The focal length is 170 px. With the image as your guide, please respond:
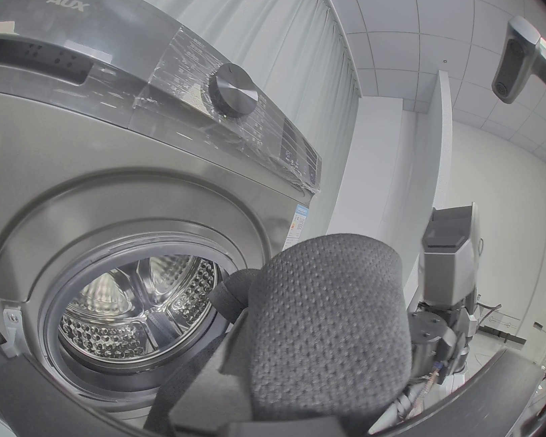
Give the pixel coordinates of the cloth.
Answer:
(328, 322)

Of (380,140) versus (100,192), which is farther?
(380,140)

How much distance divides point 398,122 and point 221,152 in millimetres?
3266

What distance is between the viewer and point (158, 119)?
0.119 meters

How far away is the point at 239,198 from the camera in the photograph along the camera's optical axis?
22.9 centimetres

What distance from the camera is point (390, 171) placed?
2.261 meters

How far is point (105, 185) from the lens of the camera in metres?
0.109

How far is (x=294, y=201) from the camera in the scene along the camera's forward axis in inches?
13.87

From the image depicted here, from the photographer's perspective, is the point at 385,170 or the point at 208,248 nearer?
the point at 208,248

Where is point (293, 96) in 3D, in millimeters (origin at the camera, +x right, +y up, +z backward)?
(154, 848, -1062)

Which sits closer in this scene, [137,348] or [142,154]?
[142,154]

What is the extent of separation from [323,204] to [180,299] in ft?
6.152

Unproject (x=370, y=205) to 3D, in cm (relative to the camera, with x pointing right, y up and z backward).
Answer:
(140.8, 18.6, -233.8)

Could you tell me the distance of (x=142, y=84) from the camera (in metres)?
0.093

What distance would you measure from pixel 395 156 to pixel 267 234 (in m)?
2.853

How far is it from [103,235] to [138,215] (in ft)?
0.129

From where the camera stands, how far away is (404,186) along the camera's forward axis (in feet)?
7.324

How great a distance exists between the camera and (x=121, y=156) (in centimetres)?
10.7
